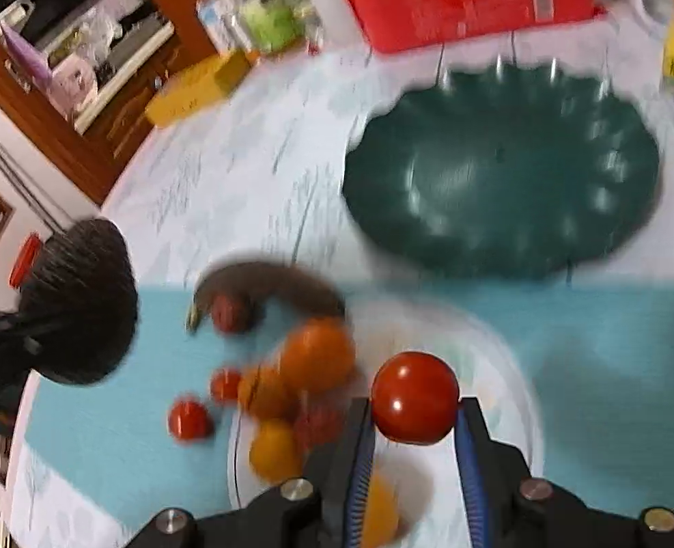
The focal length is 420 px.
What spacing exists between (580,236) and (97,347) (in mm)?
256

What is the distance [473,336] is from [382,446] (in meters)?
0.084

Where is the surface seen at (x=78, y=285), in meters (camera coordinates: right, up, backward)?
(-0.098, -0.002, -0.136)

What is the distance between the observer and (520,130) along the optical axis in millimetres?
297

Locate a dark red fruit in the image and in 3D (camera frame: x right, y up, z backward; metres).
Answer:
(231, 313), at (-0.078, -0.028, -0.298)

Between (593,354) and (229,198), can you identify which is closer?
(593,354)

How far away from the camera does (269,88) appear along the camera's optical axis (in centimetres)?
55.5

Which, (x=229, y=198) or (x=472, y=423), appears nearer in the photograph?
(x=472, y=423)

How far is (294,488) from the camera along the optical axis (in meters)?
0.074

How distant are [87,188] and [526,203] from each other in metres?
1.408

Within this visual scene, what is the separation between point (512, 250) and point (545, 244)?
0.022 metres

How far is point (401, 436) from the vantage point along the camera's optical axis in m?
0.109

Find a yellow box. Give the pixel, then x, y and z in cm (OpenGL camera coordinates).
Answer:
[194, 94], at (-24.1, 28.8, -60.7)

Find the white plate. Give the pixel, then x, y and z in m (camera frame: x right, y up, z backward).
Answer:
[444,525], at (0.052, -0.132, -0.184)

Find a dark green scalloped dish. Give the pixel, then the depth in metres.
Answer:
[501,186], 0.276 metres

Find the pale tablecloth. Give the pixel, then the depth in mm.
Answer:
(207,186), 468 mm

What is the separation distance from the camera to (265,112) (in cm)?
51.2

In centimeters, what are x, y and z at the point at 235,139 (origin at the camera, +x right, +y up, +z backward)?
(-13.3, 17.0, -50.5)

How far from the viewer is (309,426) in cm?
22.5

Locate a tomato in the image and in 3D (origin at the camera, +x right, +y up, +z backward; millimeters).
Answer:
(416, 398), at (21, -34, -107)

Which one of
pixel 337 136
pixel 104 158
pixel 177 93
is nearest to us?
pixel 337 136

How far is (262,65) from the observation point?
630 mm

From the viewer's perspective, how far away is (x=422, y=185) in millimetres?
311
